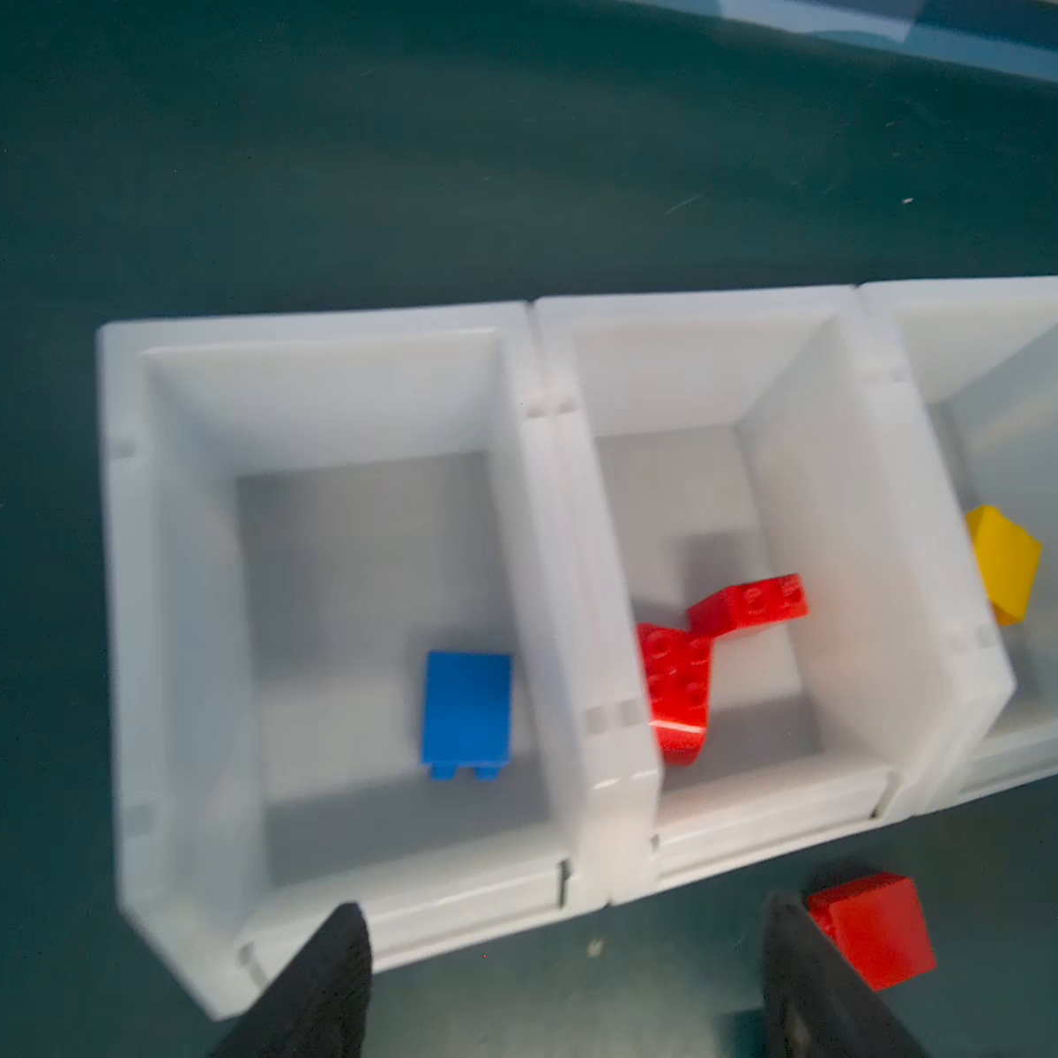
Q1. Does the yellow brick at pixel x=1002, y=562 come after or before the image centre in a right-to-left scan?
A1. Before

Q2. Which is horizontally closer to the image's right edge, the single blue brick at pixel x=467, y=711 or the yellow brick at pixel x=1002, y=562?
A2. The yellow brick

